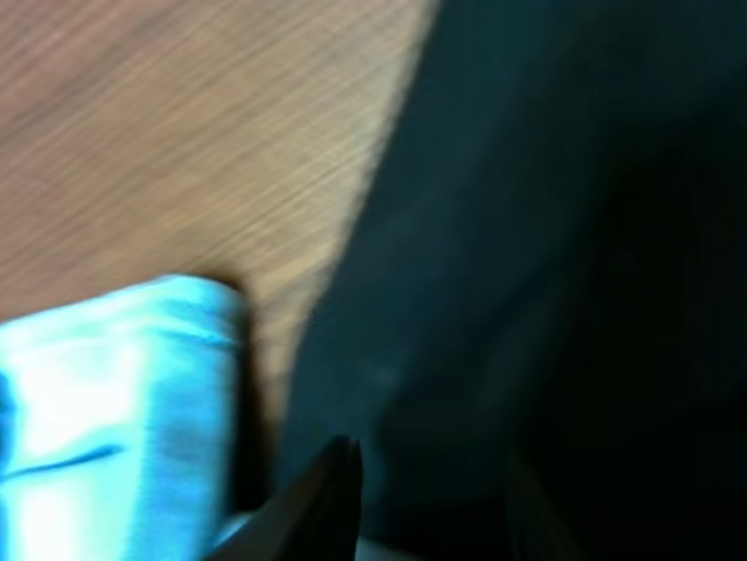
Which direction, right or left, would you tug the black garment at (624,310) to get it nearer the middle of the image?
left
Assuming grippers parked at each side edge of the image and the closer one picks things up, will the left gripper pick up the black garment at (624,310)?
no
